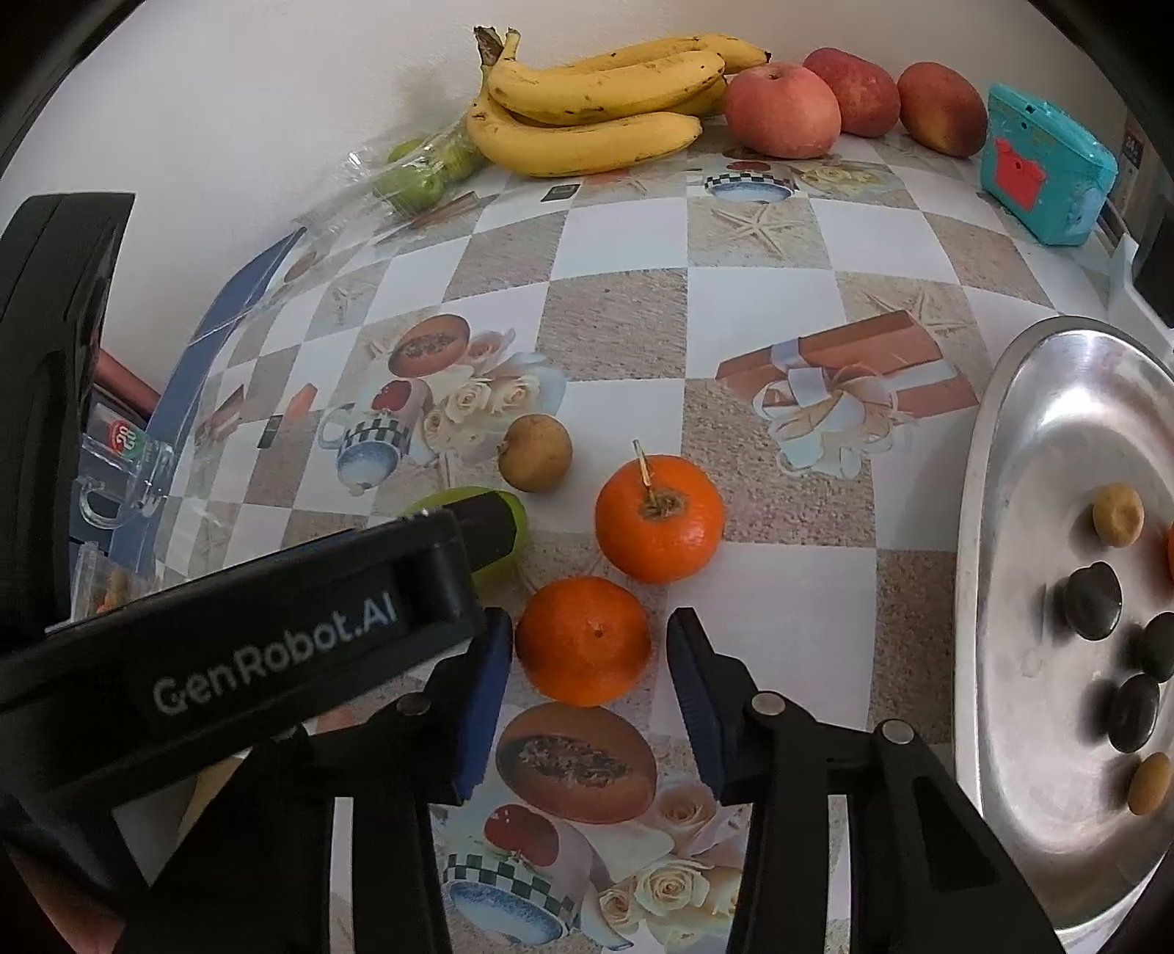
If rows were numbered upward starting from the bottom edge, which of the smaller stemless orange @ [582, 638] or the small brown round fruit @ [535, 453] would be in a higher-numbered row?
the small brown round fruit
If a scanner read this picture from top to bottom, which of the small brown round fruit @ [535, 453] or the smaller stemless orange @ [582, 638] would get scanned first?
the small brown round fruit
